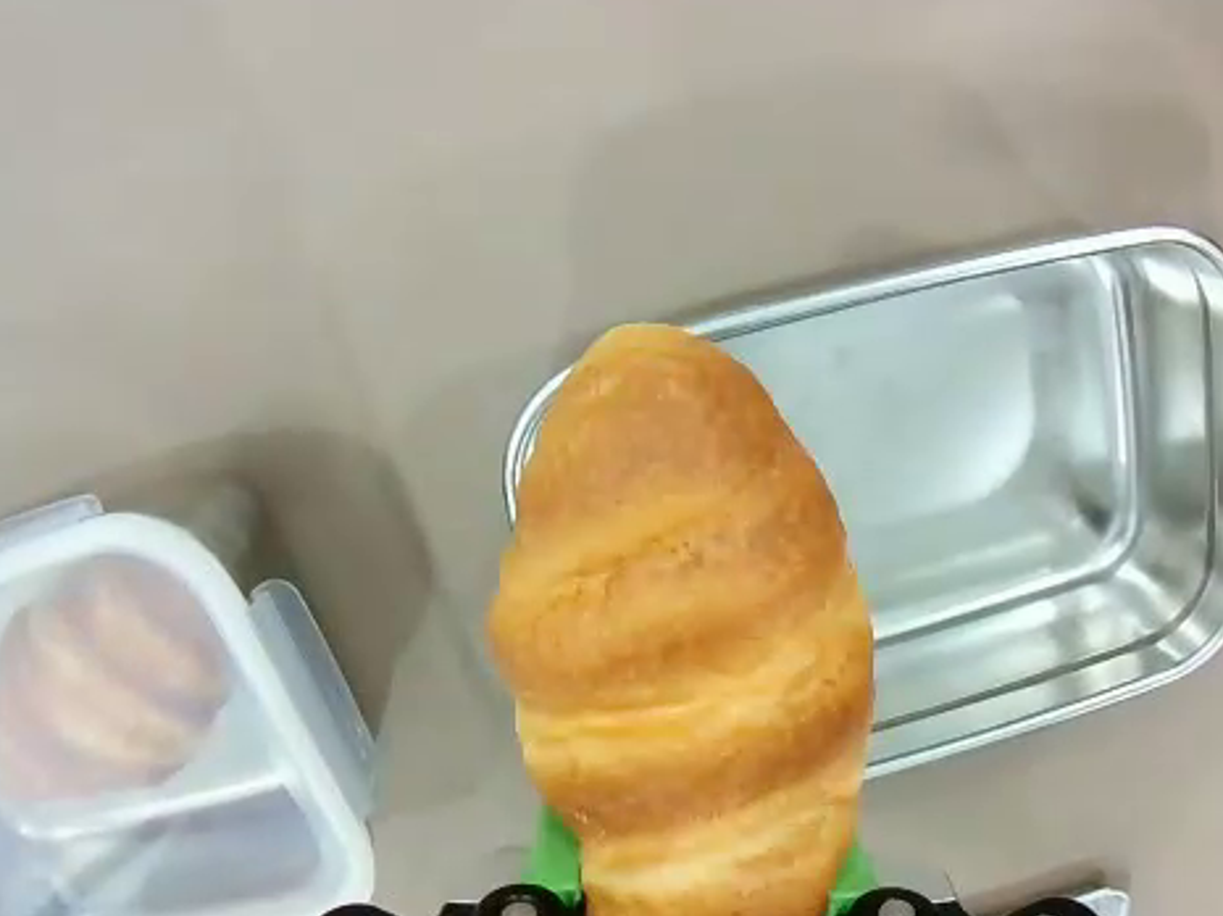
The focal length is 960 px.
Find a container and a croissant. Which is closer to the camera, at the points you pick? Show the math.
Container: pixel (1024, 419), depth ≈ 26.7 cm
Croissant: pixel (679, 617), depth ≈ 10.3 cm
Comparison: 10.3 < 26.7
Answer: croissant
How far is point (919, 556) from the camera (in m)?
0.280
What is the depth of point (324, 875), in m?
0.236
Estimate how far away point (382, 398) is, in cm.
24.7
